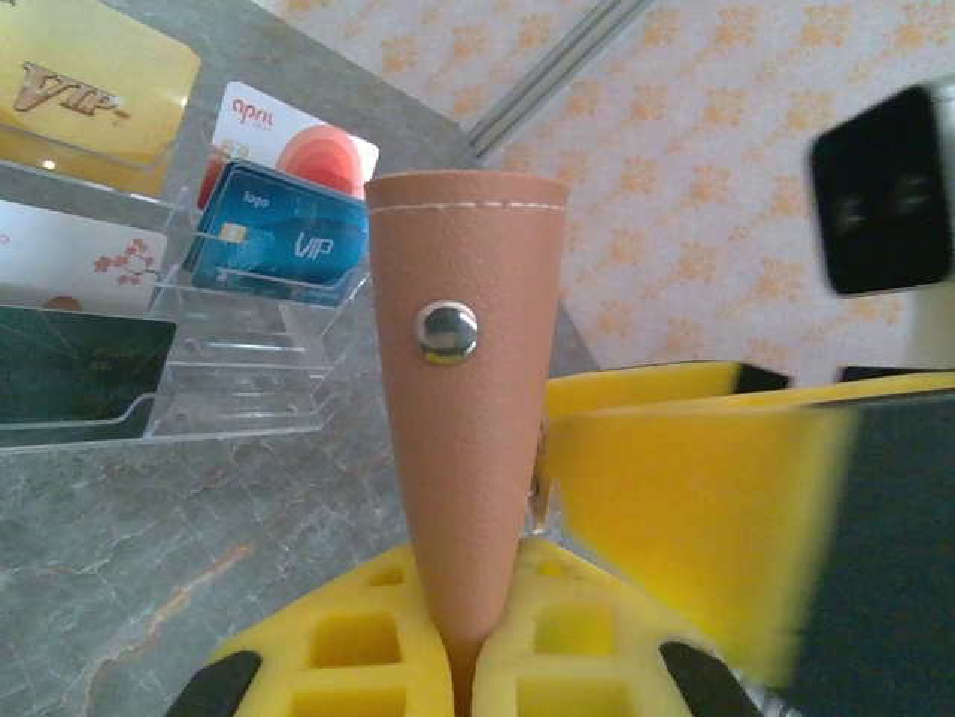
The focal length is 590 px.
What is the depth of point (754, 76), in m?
0.68
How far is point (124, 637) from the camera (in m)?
0.20
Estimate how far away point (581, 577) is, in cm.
7.9
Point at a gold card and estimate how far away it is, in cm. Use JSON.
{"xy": [94, 85], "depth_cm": 20.1}
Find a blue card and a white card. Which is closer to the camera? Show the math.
Blue card: at (279, 238), depth ~ 26.9 cm
White card: at (67, 262), depth ~ 20.3 cm
Compare the depths: 20.3 < 26.9
Closer to the camera: white card
